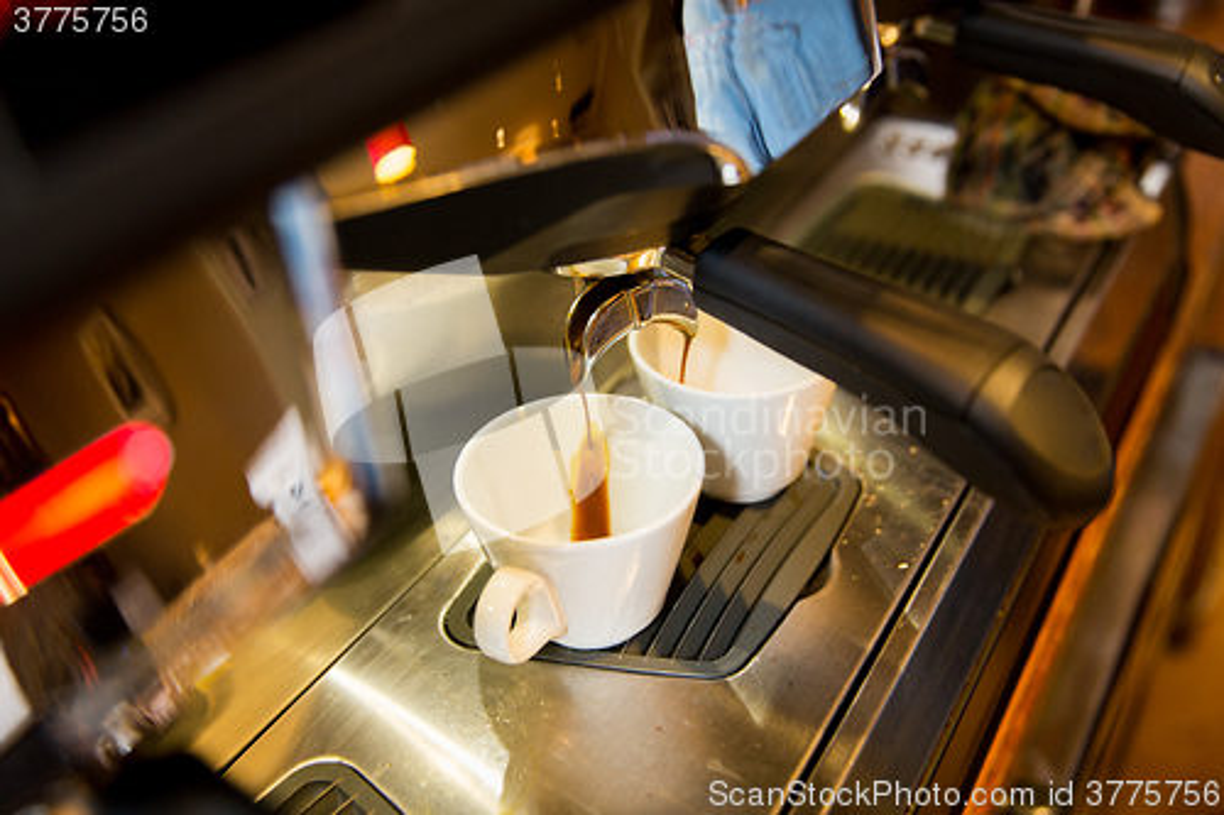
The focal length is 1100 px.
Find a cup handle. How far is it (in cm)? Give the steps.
Position in the image: (527, 617)
Opposite edges: (498, 659), (534, 573)
Size in the image = sqrt((534 - 498)**2 + (659 - 573)**2) = 93 px
True size ~ 2.9 cm
Distance from the camera = focal length * true size / size in the image = 1100 * 2.9 / 93 = 34.3 cm
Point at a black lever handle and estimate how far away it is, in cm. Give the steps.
Position in the image: (924, 368)
Opposite edges: (708, 250), (1110, 480)
Size in the image = sqrt((1110 - 708)**2 + (480 - 250)**2) = 463 px
True size ~ 11.7 cm
Distance from the camera = focal length * true size / size in the image = 1100 * 11.7 / 463 = 27.8 cm
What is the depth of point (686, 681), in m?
0.365
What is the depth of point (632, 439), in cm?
39.7
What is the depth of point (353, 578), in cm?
38.5
